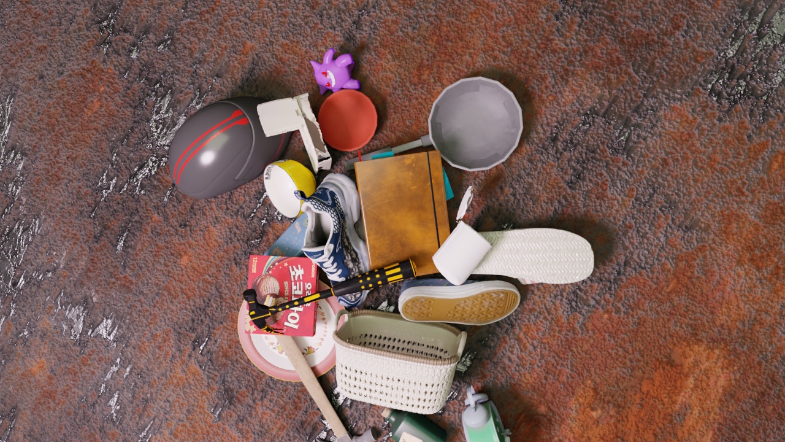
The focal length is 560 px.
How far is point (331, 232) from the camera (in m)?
1.01
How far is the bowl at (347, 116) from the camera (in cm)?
112.9
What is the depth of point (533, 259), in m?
1.05
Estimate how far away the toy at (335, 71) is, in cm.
112.1
